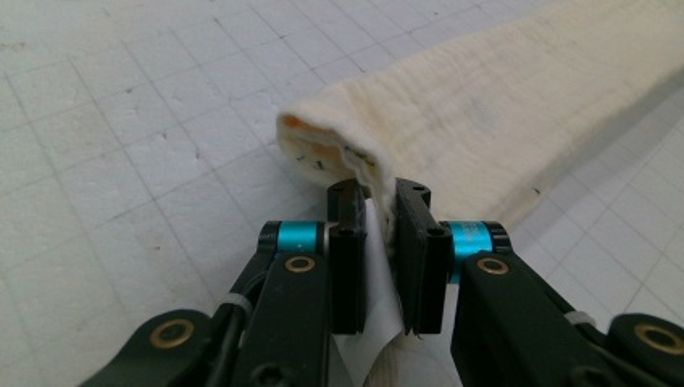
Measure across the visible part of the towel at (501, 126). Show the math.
Real size ≈ 7.6 cm
Opposite edges: (467, 36), (531, 206)
Apparent size = sqrt((531 - 467)^2 + (206 - 36)^2) = 182 px
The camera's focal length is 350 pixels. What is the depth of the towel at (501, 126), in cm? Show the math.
Depth = focal length * real size / apparent size = 350 * 7.6 / 182 = 14.6 cm
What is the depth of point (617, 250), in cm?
12.9
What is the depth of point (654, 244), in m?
0.134
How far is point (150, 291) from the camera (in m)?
0.096
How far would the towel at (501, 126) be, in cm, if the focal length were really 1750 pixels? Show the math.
Depth = focal length * real size / apparent size = 1750 * 7.6 / 182 = 73.1 cm
